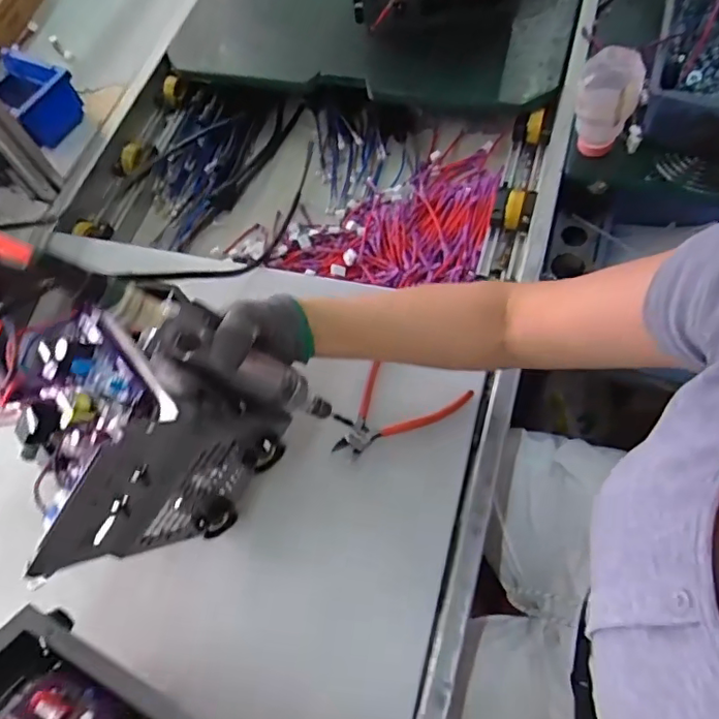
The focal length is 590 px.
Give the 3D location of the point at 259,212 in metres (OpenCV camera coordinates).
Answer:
(-0.141, -0.209, 0.837)

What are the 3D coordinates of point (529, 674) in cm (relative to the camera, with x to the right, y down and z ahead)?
(16.4, 30.4, 56.9)

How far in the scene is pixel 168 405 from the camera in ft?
1.438

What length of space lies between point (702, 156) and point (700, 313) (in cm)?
45.2

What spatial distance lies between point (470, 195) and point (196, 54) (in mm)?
462

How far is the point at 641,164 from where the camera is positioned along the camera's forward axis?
27.60 inches

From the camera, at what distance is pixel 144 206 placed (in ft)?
2.847

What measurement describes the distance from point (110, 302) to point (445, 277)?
42.5 centimetres

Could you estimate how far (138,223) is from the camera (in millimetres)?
863

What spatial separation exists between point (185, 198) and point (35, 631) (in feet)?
1.994

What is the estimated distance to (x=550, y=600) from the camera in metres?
0.565

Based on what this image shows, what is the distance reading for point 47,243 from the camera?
0.775 m

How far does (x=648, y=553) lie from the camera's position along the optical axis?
12.19 inches

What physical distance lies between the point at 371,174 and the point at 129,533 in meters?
0.593

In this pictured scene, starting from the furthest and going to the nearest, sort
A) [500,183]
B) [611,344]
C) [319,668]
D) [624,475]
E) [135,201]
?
[135,201] → [500,183] → [319,668] → [611,344] → [624,475]

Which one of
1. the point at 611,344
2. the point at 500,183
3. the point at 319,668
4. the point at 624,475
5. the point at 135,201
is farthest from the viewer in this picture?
the point at 135,201

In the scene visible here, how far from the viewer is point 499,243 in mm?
757

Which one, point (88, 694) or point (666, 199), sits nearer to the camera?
point (88, 694)

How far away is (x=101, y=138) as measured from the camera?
0.848 m

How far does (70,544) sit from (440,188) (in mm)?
620

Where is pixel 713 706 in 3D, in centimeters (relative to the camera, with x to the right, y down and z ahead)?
(15.3, 15.0, 25.5)

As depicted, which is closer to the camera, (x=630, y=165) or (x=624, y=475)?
(x=624, y=475)

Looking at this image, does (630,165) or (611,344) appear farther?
(630,165)
